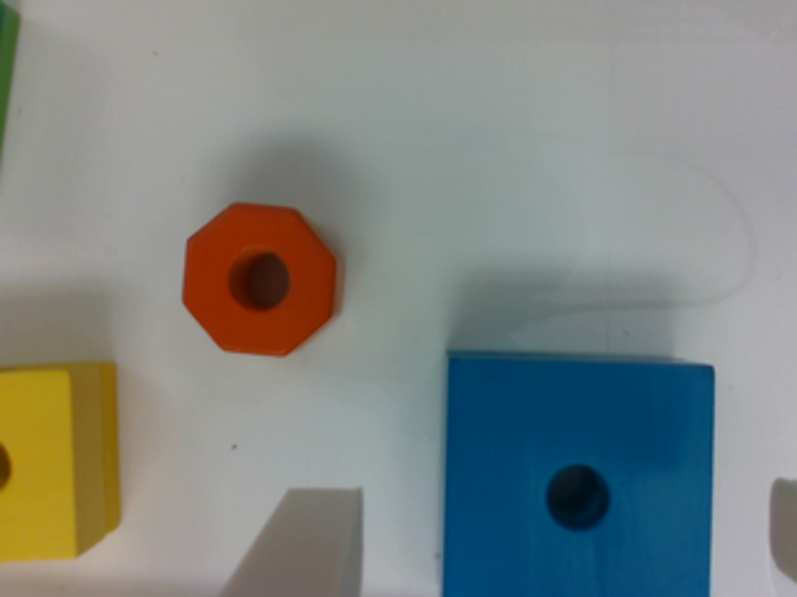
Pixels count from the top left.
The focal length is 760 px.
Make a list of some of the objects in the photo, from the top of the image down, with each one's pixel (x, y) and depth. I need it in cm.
1. green block: [6, 43]; 22.5 cm
2. orange octagonal block: [257, 279]; 22.6 cm
3. yellow block: [58, 426]; 19.9 cm
4. blue square block: [566, 476]; 22.0 cm

